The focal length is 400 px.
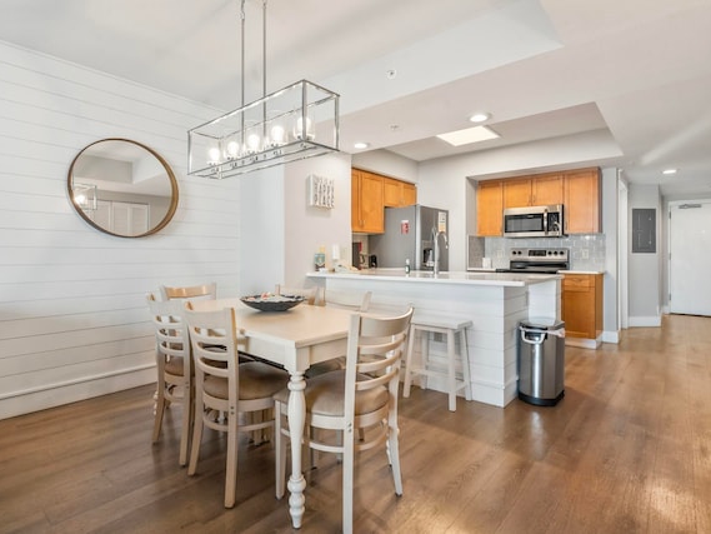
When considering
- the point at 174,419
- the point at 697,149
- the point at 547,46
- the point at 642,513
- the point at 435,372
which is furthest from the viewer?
the point at 697,149

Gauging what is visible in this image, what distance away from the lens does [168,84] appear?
3.42 m

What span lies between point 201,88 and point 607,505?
399 centimetres

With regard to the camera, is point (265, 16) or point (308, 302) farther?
point (308, 302)

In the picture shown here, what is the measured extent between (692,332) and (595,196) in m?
2.74

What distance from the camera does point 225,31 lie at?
2.63 m

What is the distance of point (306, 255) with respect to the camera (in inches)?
161

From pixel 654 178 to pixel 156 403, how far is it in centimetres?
689

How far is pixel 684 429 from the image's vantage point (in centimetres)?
259

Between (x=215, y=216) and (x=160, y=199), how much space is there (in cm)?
56

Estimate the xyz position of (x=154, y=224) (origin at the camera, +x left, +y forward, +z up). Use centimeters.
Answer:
(176, 350, 37)

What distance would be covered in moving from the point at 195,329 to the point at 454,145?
13.9 ft

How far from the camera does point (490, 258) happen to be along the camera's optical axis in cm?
620

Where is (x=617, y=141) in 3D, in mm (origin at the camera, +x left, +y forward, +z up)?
(-2633, 4020, 1253)

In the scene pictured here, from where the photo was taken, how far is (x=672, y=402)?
3066 mm

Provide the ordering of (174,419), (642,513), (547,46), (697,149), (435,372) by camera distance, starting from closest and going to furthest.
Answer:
(642,513) → (547,46) → (174,419) → (435,372) → (697,149)

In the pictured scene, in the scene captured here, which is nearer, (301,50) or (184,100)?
(301,50)

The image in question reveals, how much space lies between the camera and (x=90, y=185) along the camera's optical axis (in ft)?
10.3

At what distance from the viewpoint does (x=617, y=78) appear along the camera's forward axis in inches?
101

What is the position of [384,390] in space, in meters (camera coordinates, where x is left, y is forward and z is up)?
(-0.14, 1.92, -0.59)

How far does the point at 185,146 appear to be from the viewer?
3.72 meters

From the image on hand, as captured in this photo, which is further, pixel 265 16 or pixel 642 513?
pixel 265 16

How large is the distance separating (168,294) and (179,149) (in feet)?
4.85
